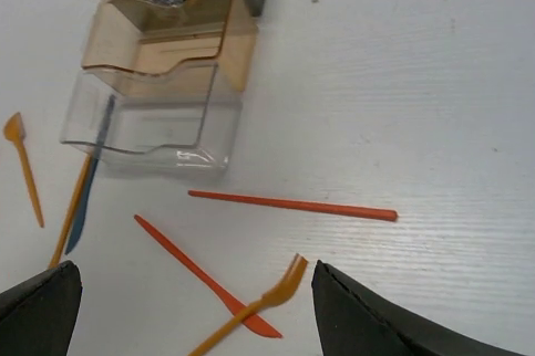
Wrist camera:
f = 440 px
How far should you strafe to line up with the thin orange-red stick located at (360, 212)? Right: 121 millimetres.
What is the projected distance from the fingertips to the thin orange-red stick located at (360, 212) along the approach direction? About 143 millimetres.
